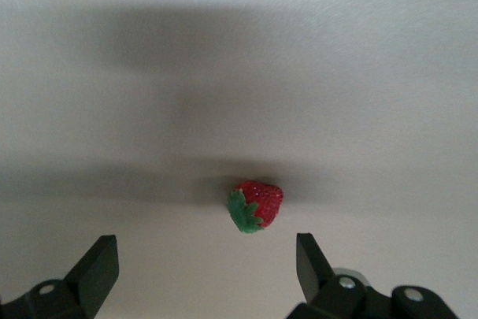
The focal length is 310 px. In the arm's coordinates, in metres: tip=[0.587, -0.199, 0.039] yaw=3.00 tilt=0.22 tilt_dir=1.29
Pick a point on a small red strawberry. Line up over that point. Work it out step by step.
Small red strawberry: at (254, 201)
Where the gripper would land: (213, 196)
Gap right in the picture ≈ 0.027 m
Gap up in the picture ≈ 0.009 m
Picture right, in the arm's axes = (cos(yaw), sin(yaw)) = (cos(3.00), sin(3.00)) = (-0.990, 0.141)
Picture up, in the arm's axes = (-sin(yaw), cos(yaw)) = (-0.141, -0.990)
Move = gap right * picture right + gap up * picture up = 0.027 * (-0.990, 0.141) + 0.009 * (-0.141, -0.990) = (-0.028, -0.005) m
Goal = tip + move = (0.587, -0.199) + (-0.028, -0.005) = (0.559, -0.204) m
Distance to move = sqrt((-0.028)^2 + (-0.005)^2) = 0.028 m
Already lined up (within 0.02 m)? 0.028 >= 0.02, so no
